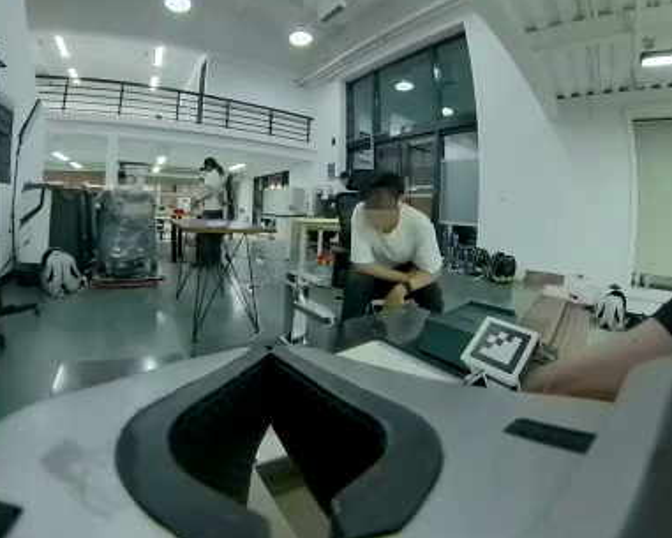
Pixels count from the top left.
1. Hey, which is nearer the camera, point (150, 272) or the seated person at (392, 253)?
The seated person at (392, 253) is closest.
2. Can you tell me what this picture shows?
A wide view of a bright workshop-like room with an upper balcony, where a man in a white T-shirt sits leaning forward, another person stands near a table in the back, and part of a grey and black device fills the foreground.
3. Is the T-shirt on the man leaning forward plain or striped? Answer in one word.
Plain
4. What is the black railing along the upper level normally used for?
Keeping people from falling
5. How far does point (112, 57) lie from the point of view of this shot?
About 383 cm.
6. I'd like the distance from the camera to point (293, 57).
551 cm from the camera.
